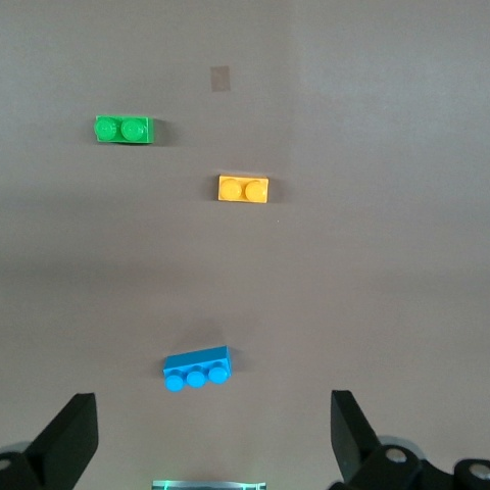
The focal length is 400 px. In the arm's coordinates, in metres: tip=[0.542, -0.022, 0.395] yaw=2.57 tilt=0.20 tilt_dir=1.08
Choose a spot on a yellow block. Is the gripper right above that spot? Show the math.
Yellow block: at (239, 189)
Where the gripper would land: (228, 214)
Gap right in the image ≈ 0.015 m
Gap up in the image ≈ 0.038 m
Image right, in the arm's axes = (cos(yaw), sin(yaw)) = (cos(2.57), sin(2.57)) = (-0.841, 0.541)
Image up, in the arm's axes = (-sin(yaw), cos(yaw)) = (-0.541, -0.841)
Move = gap right × image right + gap up × image up = 0.015 × (-0.841, 0.541) + 0.038 × (-0.541, -0.841) = (-0.033, -0.024) m
New position = tip + move = (0.542, -0.022) + (-0.033, -0.024) = (0.509, -0.046) m
Length of the move = √((-0.033)² + (-0.024)²) = 0.041 m
Lined up (within 0.02 m)? 0.041 ≥ 0.02, so no
